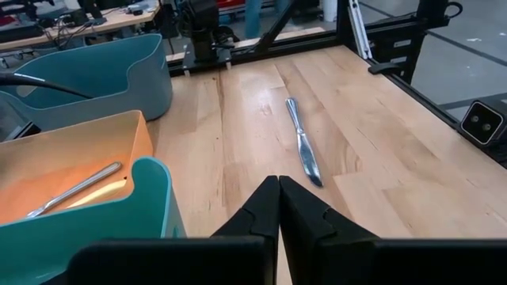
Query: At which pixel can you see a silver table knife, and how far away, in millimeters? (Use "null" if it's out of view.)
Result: (x=302, y=144), 391 millimetres
